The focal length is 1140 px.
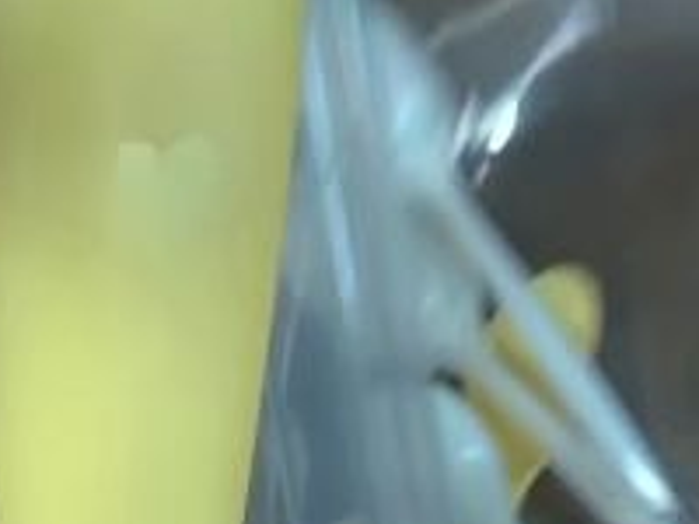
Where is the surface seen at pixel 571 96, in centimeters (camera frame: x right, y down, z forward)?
(5.8, -4.4, 33.2)

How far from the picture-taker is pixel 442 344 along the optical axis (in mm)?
307

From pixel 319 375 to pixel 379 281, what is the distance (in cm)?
2.9

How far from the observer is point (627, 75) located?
0.340 m

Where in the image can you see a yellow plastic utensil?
(120, 333)

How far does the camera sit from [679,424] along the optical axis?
1.139 feet

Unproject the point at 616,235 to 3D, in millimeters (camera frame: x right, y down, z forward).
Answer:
(72, -6, 338)

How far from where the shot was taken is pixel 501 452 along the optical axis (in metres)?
0.314

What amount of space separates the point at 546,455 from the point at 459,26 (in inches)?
4.64

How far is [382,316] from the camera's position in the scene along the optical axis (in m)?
0.301

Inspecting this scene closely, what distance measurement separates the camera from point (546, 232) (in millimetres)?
328

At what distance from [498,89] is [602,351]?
7.9cm

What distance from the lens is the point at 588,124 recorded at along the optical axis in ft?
1.096

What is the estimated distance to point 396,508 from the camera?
0.990 ft
